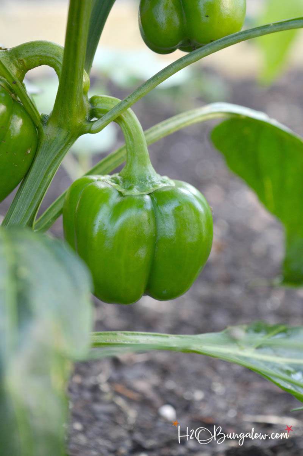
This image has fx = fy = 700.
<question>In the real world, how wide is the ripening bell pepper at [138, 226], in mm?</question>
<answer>Looks like 68mm.</answer>
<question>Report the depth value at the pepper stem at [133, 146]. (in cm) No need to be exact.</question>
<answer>I'd say 34cm.</answer>
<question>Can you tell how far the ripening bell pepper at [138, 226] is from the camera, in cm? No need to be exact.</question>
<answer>Its depth is about 33cm.</answer>
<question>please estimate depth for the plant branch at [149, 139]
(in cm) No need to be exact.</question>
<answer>39cm, roughly.</answer>
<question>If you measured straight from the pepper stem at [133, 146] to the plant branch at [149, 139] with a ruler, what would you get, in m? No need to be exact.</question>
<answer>Around 0.05m.</answer>
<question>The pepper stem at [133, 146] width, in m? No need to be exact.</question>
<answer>About 0.01m, judging by the image.</answer>
